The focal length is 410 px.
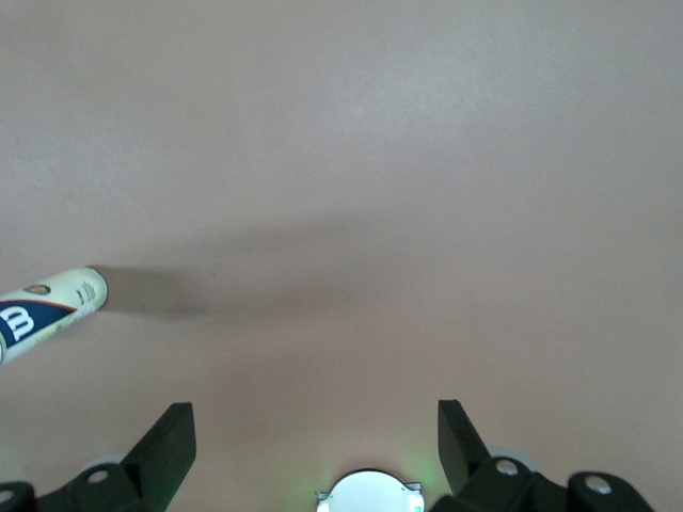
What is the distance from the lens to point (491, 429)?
691 mm

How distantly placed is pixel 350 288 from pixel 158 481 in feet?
1.712

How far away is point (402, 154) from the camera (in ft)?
1.922

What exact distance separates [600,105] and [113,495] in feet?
2.201

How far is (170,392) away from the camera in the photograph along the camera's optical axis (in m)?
0.693

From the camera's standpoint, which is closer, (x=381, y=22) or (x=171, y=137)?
(x=381, y=22)

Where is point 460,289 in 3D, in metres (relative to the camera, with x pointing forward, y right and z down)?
(0.632, 0.178, 0.049)

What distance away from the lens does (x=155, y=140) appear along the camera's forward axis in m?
0.592

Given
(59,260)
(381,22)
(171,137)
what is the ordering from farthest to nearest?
1. (59,260)
2. (171,137)
3. (381,22)

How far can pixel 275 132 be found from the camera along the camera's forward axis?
58.5 cm

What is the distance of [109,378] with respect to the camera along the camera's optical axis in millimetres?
691

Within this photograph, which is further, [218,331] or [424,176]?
[218,331]

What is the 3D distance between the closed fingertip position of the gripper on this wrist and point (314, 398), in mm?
553

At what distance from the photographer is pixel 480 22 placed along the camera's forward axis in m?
0.540

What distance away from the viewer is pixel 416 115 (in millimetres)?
572

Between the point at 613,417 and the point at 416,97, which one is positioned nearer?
the point at 416,97

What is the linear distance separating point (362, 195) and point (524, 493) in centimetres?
52.8

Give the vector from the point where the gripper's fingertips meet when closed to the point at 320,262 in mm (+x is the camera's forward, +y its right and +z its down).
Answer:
(466, -25, -52)

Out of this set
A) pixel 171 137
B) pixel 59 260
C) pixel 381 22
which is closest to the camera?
pixel 381 22

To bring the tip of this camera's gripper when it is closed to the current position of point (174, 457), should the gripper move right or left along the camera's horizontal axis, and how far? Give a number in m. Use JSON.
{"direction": "left", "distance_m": 0.043}

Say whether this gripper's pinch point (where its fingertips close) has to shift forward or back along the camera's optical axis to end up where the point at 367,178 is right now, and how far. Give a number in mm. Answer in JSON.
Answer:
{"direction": "forward", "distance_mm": 432}

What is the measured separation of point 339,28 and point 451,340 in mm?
484

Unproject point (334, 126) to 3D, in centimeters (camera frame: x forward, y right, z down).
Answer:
(57.9, -1.3, -18.4)

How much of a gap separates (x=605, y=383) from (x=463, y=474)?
685 mm

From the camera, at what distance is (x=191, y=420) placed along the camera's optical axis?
0.518 feet

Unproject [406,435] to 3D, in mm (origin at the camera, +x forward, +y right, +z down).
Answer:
(699, 105, 303)

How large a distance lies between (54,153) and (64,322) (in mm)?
251
